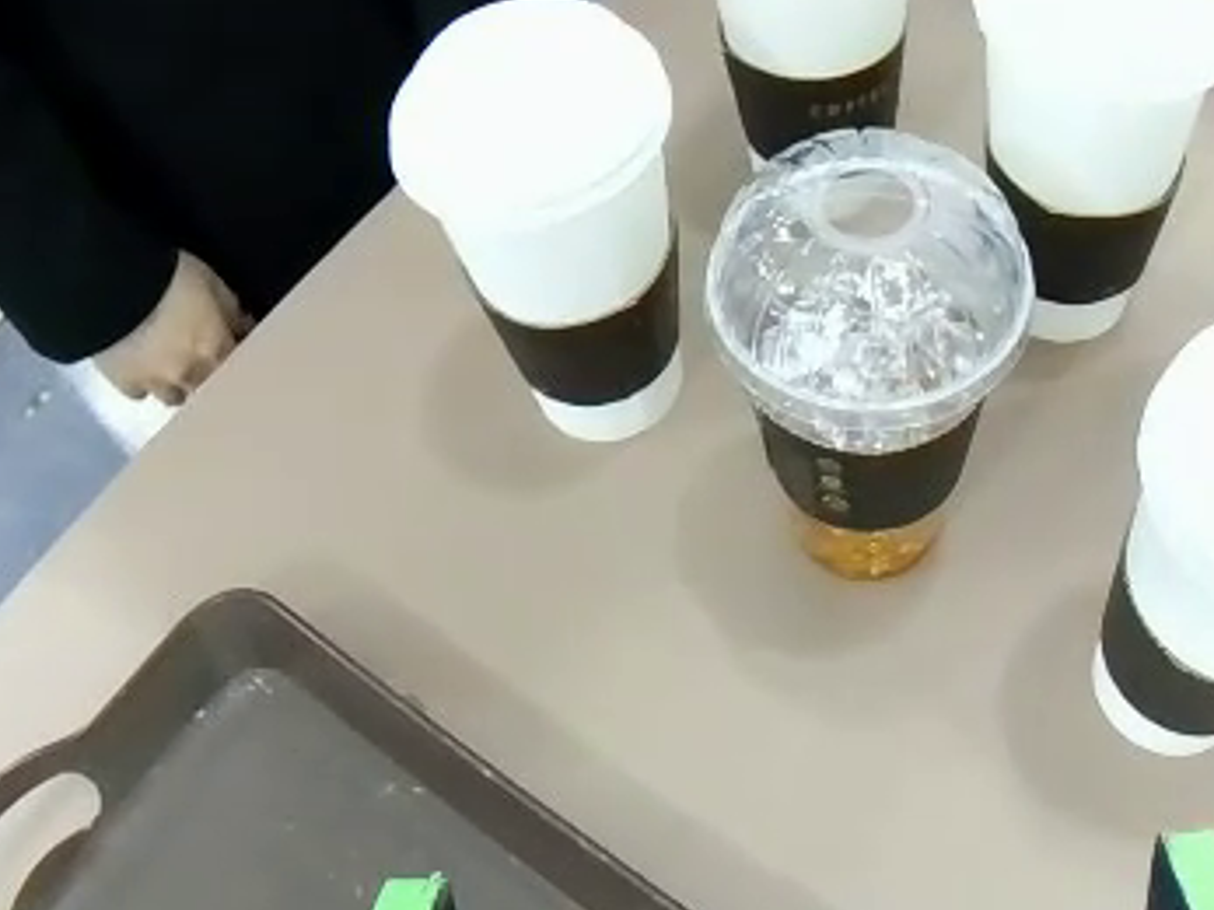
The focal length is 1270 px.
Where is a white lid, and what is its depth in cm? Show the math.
Position in the image: (533, 110)
Opposite edges: (396, 174), (652, 46)
Span in the image = √((652 − 396)² + (174 − 46)²) = 286 px
True span ≈ 9.1 cm
Depth = focal length × true span / span in the image = 1270 × 9.1 / 286 = 40.4 cm
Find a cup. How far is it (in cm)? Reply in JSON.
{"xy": [1110, 22], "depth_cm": 35.7}
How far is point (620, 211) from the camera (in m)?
0.39
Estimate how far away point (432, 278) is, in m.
0.56
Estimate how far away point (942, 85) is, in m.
0.57
